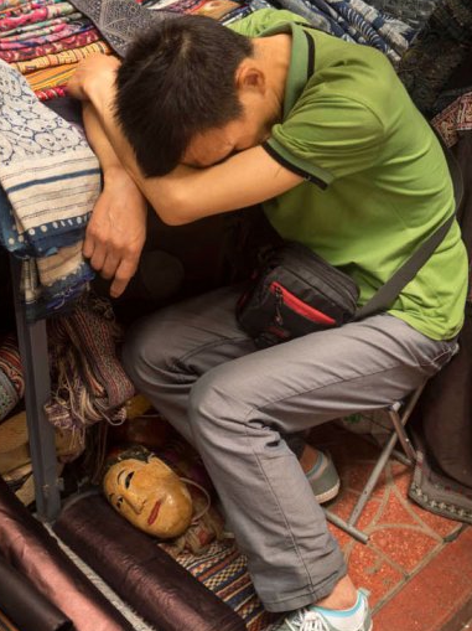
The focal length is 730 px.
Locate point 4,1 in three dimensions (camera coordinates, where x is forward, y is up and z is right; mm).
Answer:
(1477, 642, -475)

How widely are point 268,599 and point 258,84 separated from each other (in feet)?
3.29

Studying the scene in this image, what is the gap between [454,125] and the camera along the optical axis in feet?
5.42

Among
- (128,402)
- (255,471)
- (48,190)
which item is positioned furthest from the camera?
(128,402)

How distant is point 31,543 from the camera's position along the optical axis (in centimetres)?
154

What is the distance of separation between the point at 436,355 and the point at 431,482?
0.49 metres

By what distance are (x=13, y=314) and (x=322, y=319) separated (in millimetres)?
794

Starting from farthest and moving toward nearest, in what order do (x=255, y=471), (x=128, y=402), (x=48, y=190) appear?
1. (x=128, y=402)
2. (x=255, y=471)
3. (x=48, y=190)

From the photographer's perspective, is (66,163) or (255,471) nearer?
(66,163)

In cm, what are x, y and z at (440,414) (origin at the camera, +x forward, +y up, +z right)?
(184, -25, 51)

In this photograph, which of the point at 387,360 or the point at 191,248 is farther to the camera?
the point at 191,248

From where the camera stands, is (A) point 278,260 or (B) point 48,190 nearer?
(B) point 48,190

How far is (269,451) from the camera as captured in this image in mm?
1441

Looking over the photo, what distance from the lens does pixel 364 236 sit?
59.6 inches

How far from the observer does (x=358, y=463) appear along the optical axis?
2018mm

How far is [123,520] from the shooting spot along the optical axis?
5.56ft

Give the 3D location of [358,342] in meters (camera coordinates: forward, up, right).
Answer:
(1.49, -0.05, 0.25)

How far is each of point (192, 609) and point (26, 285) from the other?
2.49 ft

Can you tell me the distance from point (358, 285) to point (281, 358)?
0.24m

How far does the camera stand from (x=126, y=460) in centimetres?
175

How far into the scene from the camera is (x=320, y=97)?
48.1 inches

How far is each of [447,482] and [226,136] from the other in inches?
45.3

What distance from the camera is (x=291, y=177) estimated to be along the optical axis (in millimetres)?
1265
